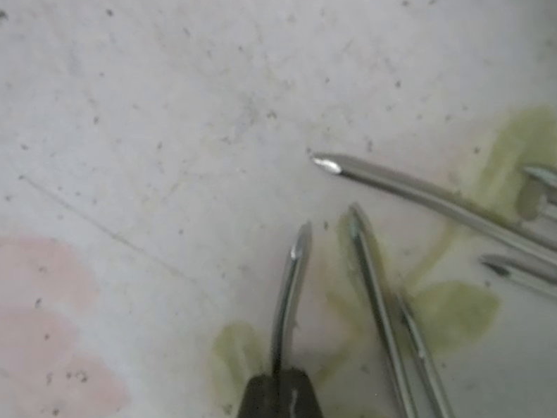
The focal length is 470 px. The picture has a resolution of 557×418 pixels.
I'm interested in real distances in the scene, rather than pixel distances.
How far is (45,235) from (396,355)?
0.07m

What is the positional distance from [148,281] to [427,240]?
0.06 m

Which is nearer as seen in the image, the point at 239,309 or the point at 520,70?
the point at 520,70

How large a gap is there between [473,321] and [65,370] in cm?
8.7

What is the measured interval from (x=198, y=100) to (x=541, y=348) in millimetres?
80

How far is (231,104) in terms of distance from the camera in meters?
0.09

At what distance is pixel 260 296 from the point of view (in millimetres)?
100

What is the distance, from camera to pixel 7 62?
8.8 centimetres

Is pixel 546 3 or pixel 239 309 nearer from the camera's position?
pixel 546 3

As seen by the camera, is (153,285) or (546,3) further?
(153,285)

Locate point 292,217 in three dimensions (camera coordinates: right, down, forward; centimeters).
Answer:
(0.3, 0.1, 9.4)

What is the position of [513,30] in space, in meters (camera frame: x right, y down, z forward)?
(0.041, -0.029, 0.079)

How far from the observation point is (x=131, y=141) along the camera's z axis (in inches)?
3.60

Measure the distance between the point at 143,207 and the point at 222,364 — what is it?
0.04 m

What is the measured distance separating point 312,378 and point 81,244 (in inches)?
2.15

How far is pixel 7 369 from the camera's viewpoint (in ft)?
0.37

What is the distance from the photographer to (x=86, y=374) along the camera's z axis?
110 millimetres

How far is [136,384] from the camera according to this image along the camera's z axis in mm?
110

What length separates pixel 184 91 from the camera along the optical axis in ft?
0.29

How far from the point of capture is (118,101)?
0.292ft

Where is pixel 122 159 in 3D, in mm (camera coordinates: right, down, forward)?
(-31, -9, 93)
